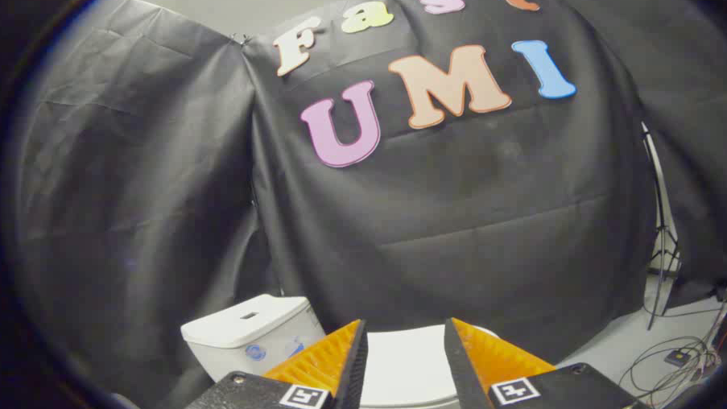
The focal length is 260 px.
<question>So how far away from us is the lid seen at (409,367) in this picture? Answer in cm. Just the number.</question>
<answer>43.0</answer>
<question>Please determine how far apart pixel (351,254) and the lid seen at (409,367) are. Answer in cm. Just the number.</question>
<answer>46.2</answer>
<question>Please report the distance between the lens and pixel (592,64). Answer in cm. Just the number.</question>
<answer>52.9</answer>
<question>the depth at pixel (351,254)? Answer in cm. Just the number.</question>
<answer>82.8</answer>
